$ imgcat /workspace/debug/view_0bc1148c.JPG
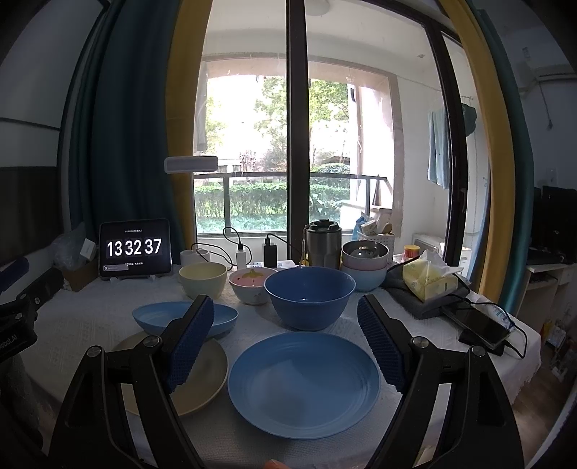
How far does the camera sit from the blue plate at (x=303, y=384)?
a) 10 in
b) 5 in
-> a
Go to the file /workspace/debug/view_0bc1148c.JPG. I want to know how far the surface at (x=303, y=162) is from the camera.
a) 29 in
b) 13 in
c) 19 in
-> a
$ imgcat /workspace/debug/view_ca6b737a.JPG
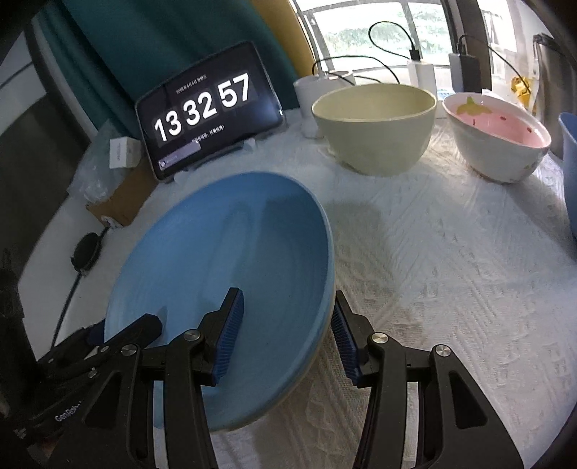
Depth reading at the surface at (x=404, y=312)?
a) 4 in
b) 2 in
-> a
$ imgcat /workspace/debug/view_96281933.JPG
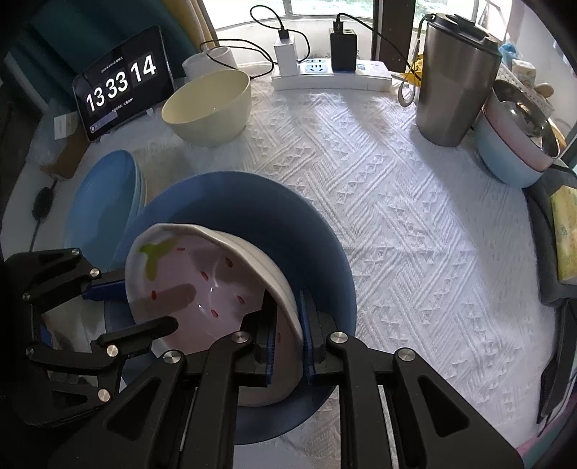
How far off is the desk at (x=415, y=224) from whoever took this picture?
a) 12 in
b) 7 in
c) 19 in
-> b
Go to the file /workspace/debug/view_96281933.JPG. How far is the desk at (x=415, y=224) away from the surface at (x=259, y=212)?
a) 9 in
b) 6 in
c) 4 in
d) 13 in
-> b
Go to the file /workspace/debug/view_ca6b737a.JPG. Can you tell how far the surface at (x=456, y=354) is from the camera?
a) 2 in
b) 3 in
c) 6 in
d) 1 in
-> b
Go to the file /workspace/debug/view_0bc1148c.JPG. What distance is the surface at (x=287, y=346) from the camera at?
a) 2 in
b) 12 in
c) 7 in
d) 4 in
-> b
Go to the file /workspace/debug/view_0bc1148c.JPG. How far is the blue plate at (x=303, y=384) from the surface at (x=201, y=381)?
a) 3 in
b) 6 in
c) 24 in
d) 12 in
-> b
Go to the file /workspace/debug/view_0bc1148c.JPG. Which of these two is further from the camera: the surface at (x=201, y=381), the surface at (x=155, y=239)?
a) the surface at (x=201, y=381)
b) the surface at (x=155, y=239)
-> b
